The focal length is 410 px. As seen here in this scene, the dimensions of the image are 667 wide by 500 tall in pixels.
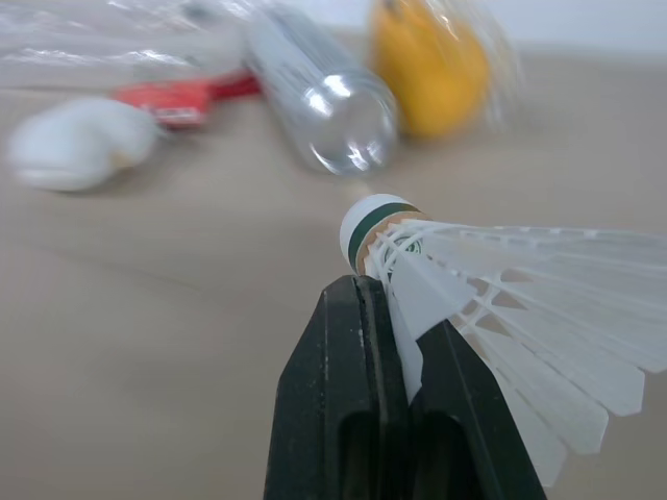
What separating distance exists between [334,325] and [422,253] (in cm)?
3.8

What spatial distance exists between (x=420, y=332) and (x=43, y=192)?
0.235 m

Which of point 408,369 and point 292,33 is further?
point 292,33

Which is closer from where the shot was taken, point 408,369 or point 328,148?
point 408,369

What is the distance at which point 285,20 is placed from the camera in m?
0.268

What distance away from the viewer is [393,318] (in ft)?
0.237

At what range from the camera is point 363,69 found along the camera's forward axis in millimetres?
216

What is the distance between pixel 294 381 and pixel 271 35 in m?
0.256

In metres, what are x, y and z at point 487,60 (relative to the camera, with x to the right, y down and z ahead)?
(0.089, -0.112, 0.238)

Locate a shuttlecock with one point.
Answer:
(469, 275)

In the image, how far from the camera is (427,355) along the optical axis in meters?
0.064

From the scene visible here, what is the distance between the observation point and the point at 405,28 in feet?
0.727

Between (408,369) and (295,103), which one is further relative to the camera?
(295,103)

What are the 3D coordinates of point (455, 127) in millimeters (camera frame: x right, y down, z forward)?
(73, -75, 247)

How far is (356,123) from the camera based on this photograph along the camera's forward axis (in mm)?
215

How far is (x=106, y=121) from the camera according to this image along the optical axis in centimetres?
22.1

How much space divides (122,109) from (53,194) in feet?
0.195

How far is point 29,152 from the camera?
0.650 feet
